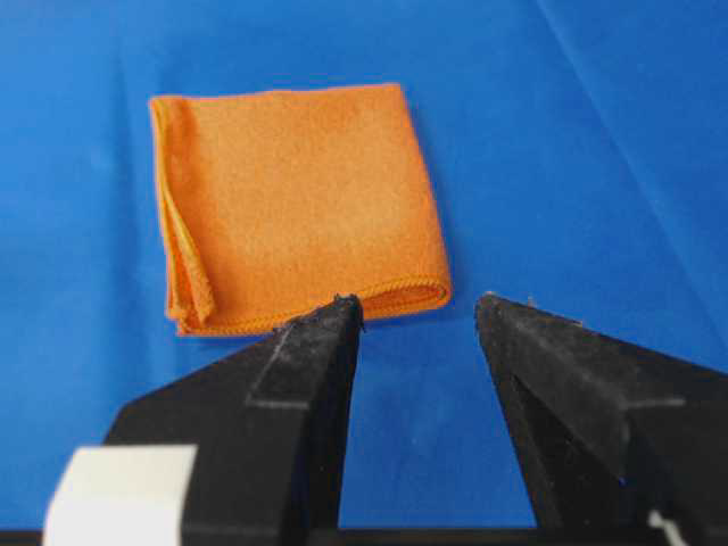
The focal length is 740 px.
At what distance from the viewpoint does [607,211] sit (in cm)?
39.8

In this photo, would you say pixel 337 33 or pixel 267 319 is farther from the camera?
pixel 337 33

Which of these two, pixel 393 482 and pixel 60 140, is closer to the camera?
pixel 393 482

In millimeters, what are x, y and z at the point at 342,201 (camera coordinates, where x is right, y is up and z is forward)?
(-9, 43, 390)

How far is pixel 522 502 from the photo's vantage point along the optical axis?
0.310 m

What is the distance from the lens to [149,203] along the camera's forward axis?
405 mm

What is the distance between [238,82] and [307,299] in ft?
0.577

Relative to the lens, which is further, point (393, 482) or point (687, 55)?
point (687, 55)

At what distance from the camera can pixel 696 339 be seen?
0.350 metres

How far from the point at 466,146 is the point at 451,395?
0.523 feet

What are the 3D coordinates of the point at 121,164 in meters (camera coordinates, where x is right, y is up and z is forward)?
(-0.136, 0.068, 0.422)

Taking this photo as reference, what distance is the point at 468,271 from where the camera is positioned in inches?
14.82

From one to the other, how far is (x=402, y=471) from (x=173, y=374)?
114mm

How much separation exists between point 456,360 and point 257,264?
109 millimetres

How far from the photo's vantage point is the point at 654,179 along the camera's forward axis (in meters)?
0.410

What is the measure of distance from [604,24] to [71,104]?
347 millimetres

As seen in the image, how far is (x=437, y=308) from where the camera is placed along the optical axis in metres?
0.364

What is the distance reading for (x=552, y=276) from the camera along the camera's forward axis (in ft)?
1.226

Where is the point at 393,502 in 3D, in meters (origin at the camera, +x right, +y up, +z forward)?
(0.014, -0.092, 0.310)

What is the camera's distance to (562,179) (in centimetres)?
41.1

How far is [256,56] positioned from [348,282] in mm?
196
